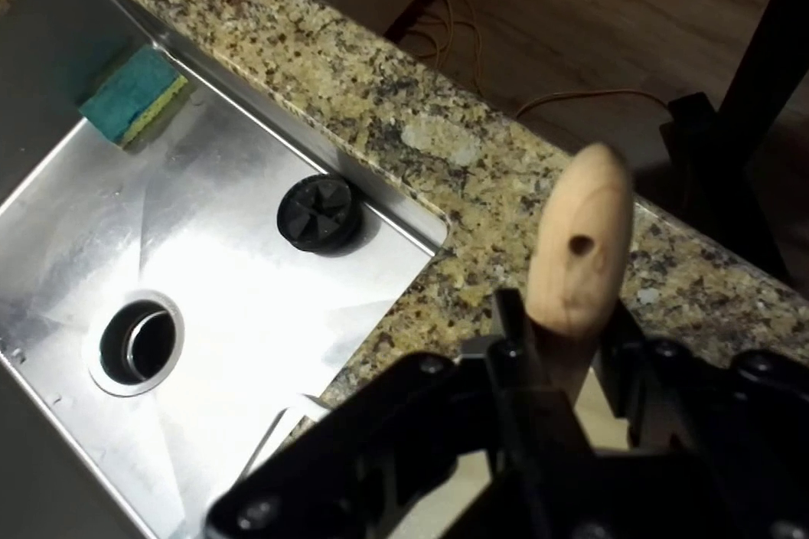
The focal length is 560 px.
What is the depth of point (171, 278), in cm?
61.0
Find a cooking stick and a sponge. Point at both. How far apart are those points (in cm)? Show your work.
Cooking stick: at (580, 206), depth ~ 14.5 cm
Sponge: at (130, 96), depth ~ 64.8 cm
Difference across the image ~ 45.2 cm
Depth difference = 64.8 - 14.5 = 50.3 cm
Total distance = sqrt(difference across the image**2 + depth difference**2) = sqrt(45.2**2 + 50.3**2) = 67.6 cm
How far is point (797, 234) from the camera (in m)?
1.160
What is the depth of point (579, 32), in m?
1.355
